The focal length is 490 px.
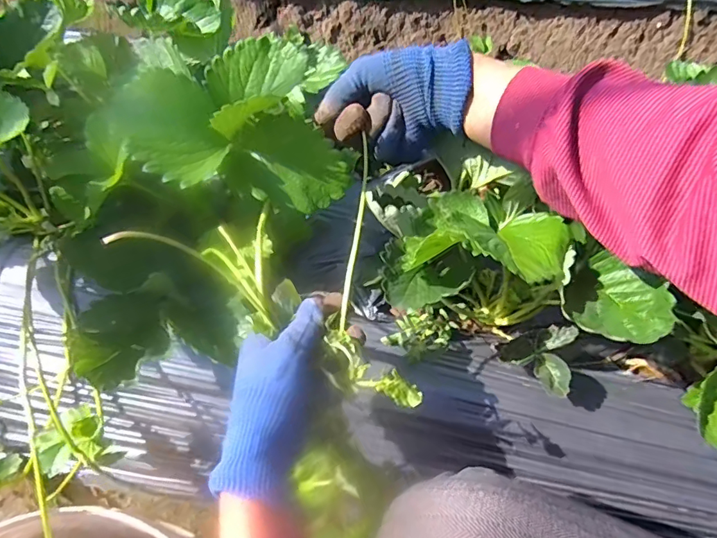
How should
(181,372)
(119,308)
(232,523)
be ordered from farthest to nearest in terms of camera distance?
(181,372), (119,308), (232,523)

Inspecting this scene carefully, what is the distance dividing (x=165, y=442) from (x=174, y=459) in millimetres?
22

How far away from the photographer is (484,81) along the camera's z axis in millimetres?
349

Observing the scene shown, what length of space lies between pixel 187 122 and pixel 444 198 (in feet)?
0.66

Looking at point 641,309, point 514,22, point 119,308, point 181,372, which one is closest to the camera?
point 641,309

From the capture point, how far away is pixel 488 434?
16.98 inches

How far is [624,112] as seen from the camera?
27.2 centimetres

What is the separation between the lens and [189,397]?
46.5cm

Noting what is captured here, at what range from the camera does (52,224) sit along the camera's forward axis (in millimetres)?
496

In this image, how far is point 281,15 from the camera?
0.98m

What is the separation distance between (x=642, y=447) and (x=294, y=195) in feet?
1.19

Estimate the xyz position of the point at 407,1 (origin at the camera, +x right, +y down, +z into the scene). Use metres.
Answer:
(0.097, -0.523, 0.954)

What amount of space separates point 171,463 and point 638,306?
444 millimetres

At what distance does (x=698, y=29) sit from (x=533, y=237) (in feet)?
3.02

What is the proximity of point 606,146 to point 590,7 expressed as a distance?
0.83m

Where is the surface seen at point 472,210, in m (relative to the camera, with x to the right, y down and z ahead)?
(0.090, -0.046, 0.385)

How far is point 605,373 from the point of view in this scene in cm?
45.9

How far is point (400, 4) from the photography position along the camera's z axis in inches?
37.58

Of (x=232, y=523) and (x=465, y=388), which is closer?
(x=232, y=523)

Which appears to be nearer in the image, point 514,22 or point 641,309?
point 641,309

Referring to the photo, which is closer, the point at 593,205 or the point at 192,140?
the point at 593,205

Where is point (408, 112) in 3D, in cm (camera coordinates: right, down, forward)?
(3.9, -12.2, 38.1)

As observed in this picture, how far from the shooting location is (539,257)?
1.054 ft
